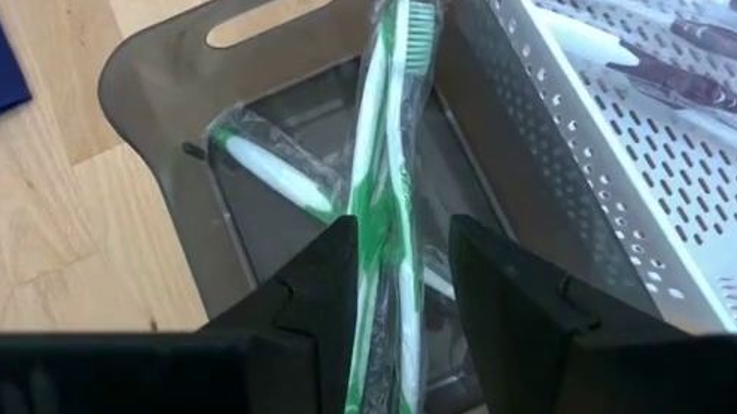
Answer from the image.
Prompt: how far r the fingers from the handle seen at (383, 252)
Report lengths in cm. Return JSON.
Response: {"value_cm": 9.9}

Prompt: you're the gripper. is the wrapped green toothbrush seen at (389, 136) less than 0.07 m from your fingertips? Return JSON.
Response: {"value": false}

